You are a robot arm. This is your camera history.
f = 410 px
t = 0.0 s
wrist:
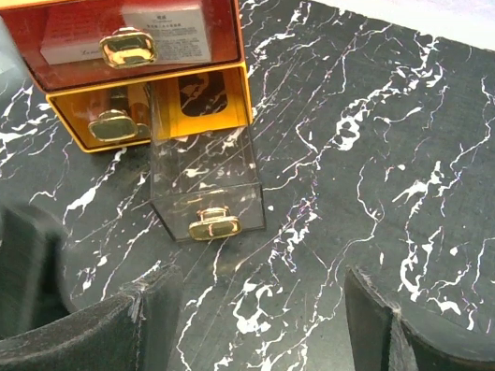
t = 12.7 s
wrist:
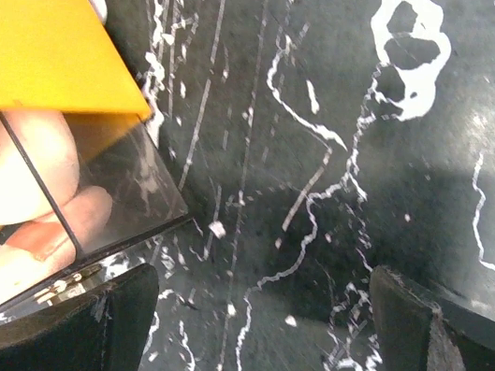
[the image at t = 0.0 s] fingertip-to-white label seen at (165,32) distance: 9.2 inches
